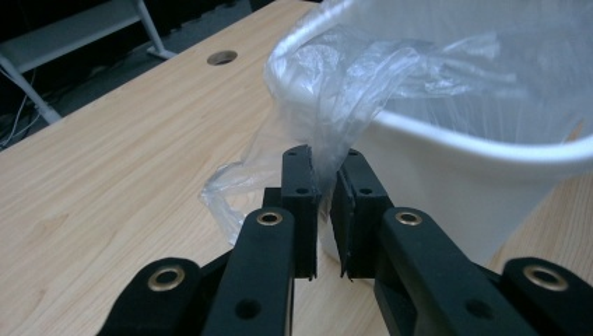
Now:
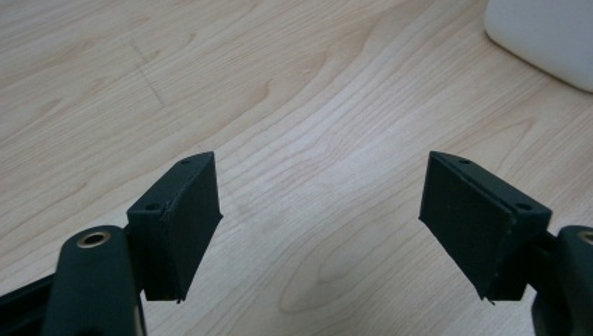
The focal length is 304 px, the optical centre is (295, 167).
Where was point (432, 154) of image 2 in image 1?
on the gripper
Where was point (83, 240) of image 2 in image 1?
on the gripper
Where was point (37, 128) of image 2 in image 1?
out of view
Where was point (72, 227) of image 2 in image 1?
out of view
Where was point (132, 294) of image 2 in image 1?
on the gripper
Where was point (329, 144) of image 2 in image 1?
out of view
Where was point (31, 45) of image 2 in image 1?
out of view
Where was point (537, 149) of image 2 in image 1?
out of view
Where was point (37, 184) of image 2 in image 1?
out of view
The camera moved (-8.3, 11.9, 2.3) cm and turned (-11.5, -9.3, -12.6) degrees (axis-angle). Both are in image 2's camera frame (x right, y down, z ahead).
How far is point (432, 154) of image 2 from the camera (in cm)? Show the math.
In image 1: it moves with the camera, so can't triangulate
Depth ≈ 9.9 cm
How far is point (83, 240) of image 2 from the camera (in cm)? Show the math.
In image 1: it moves with the camera, so can't triangulate
Depth ≈ 6.8 cm
